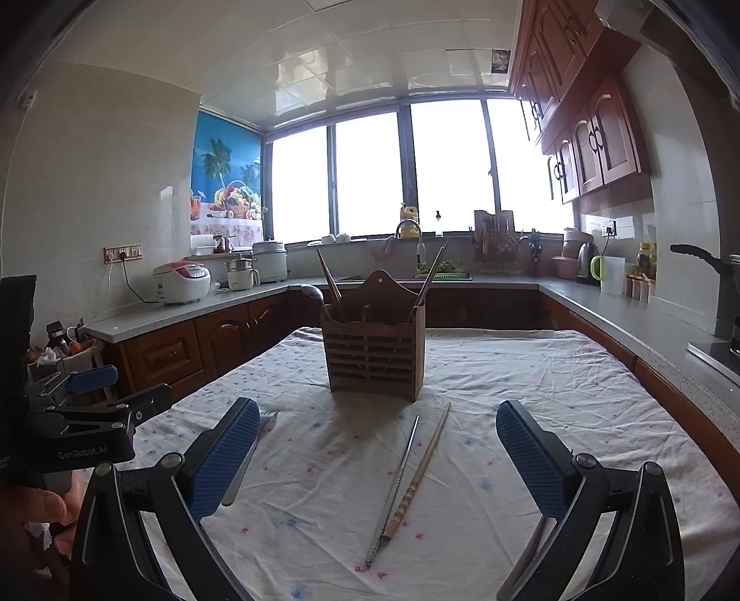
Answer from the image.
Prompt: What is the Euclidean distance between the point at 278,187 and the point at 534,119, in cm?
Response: 223.2 cm

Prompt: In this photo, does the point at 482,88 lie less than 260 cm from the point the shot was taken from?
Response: yes

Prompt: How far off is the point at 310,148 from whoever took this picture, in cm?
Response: 221.8 cm

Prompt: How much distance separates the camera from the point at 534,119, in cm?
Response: 123.1 cm

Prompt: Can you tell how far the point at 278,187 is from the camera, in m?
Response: 2.394 m

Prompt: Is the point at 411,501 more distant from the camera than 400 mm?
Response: no

